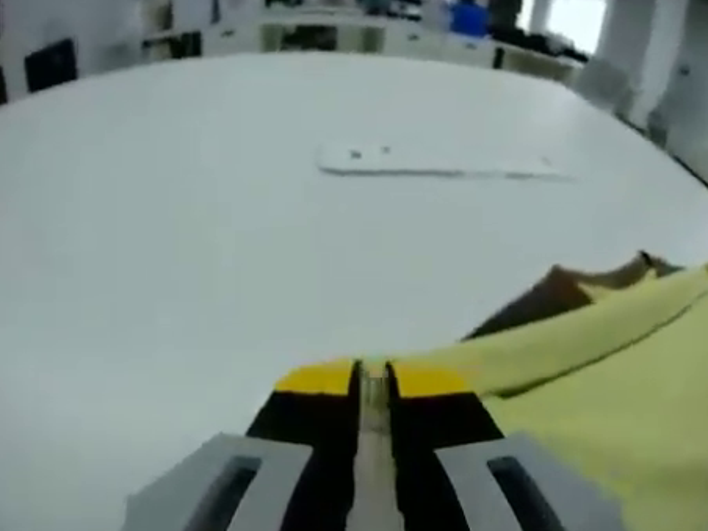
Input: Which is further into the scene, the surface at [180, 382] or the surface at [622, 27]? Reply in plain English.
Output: That would be the surface at [622, 27].
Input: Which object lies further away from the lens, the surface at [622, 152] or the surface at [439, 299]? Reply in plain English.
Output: The more distant is the surface at [622, 152].
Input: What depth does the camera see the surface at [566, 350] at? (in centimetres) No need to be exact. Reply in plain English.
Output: Estimated at 14 centimetres.
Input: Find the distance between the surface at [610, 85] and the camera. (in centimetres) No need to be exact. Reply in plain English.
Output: 157 centimetres, roughly.
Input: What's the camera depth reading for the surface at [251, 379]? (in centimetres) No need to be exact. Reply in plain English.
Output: It's roughly 14 centimetres from the lens.
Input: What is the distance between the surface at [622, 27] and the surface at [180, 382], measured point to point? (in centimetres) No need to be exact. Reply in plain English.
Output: It comes to 494 centimetres.
